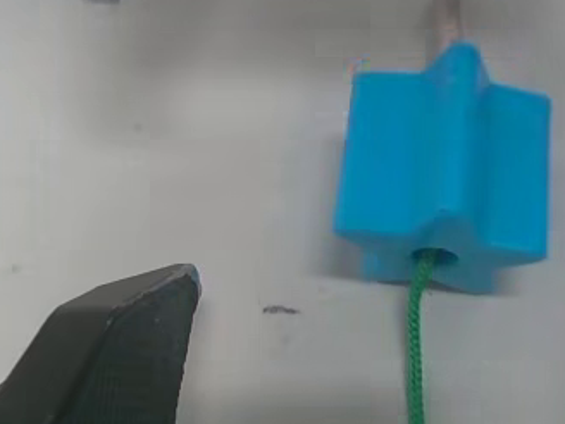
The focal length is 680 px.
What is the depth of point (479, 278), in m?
0.104
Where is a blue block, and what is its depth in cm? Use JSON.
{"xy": [445, 171], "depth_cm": 8.9}
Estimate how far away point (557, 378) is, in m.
0.106
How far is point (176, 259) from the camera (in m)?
0.110
